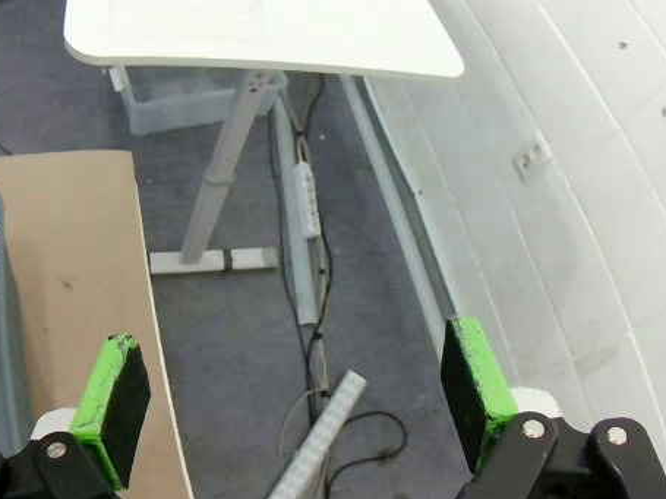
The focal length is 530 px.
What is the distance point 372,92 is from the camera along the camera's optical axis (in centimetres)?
192.7

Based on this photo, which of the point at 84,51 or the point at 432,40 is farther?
the point at 432,40

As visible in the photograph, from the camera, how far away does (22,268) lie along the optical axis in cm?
41.1

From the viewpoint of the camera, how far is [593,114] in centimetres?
110.2

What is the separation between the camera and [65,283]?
16.59 inches

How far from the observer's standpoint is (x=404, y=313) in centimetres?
162.8

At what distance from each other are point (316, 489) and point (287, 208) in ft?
2.722

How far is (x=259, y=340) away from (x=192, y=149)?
64.0cm

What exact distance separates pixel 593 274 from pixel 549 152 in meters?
0.319

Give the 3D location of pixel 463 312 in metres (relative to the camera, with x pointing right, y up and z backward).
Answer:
(0.405, -0.197, -1.617)

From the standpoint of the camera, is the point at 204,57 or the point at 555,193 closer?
the point at 204,57

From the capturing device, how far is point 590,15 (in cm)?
104.9

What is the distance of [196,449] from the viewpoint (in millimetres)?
1248

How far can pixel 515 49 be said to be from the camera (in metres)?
1.277

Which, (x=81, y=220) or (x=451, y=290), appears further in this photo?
(x=451, y=290)

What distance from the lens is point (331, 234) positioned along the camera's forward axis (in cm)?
166.4

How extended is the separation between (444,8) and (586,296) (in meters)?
0.949

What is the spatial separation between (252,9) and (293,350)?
3.222 feet

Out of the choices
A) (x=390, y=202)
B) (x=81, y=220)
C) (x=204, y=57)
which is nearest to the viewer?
(x=81, y=220)

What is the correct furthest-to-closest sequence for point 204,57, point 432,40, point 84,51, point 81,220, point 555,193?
point 555,193, point 432,40, point 204,57, point 84,51, point 81,220

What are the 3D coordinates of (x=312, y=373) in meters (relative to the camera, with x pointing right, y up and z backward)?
(-0.054, -0.341, -1.430)

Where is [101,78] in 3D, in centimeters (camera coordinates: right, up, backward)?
(-77.8, 57.4, -161.3)

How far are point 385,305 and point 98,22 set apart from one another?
1.225 m
